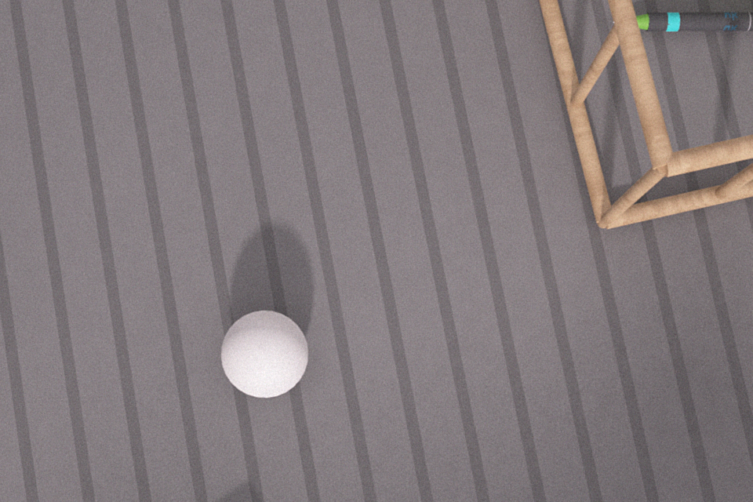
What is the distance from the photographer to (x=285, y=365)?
17.97 inches

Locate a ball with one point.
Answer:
(264,354)

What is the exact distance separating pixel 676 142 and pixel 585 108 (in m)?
0.04

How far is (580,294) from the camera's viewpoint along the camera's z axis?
491mm

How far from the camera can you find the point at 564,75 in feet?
1.63

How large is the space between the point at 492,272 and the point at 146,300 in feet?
0.48

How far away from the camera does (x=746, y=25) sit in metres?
0.50

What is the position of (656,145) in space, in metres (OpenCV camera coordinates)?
(0.093, -0.035, 0.386)

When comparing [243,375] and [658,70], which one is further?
[658,70]

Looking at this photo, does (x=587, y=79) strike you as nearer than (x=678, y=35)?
Yes

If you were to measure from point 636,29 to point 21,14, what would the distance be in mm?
272

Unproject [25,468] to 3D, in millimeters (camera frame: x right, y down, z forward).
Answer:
(-145, 90, 482)

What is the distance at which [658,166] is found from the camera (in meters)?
0.39

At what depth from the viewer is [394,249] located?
0.49m

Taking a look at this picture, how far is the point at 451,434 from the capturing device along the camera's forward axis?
483 millimetres

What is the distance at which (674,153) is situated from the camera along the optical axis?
0.39m

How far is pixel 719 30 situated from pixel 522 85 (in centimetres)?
8.9

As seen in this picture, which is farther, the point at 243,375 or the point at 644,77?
the point at 243,375
